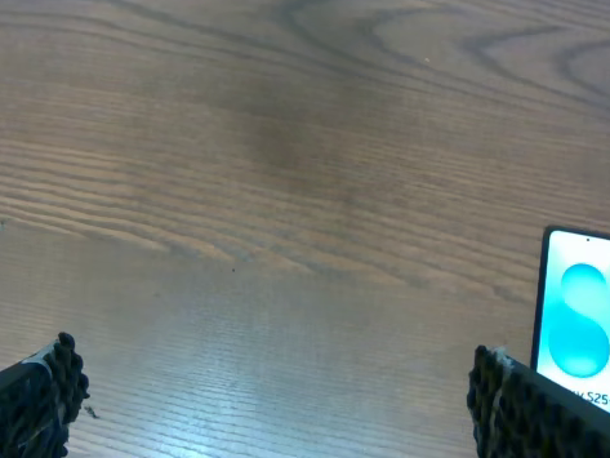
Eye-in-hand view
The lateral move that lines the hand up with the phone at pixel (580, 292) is 27.6 centimetres to the right.
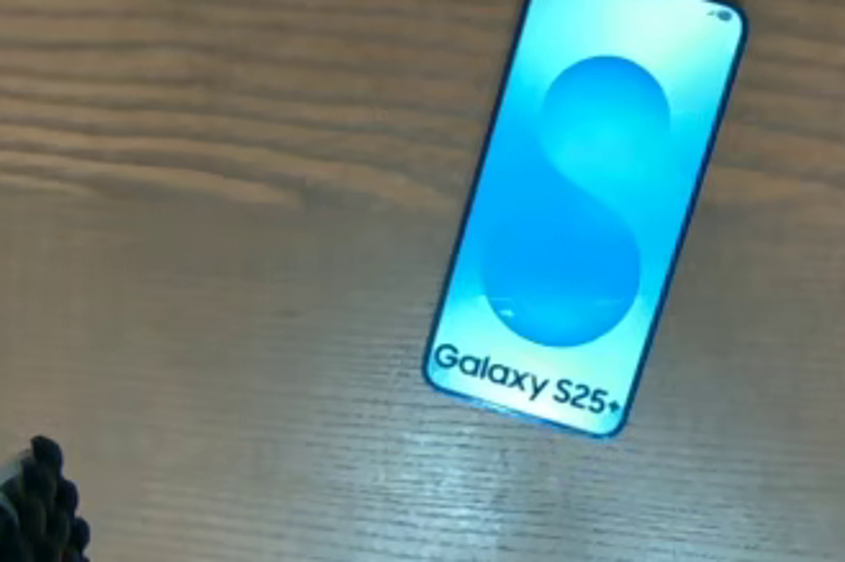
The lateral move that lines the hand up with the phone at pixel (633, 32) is 5.3 centimetres to the right.
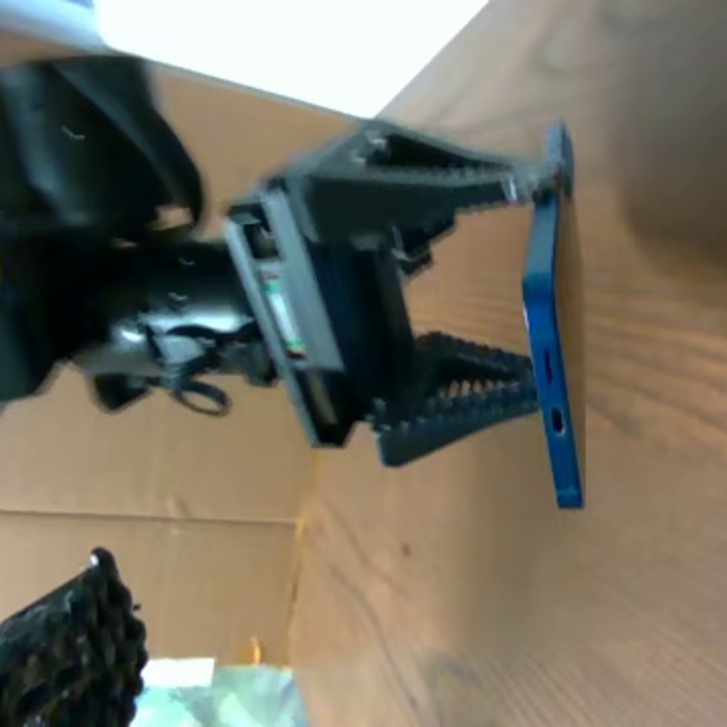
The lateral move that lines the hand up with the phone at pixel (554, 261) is 3.0 centimetres to the right.
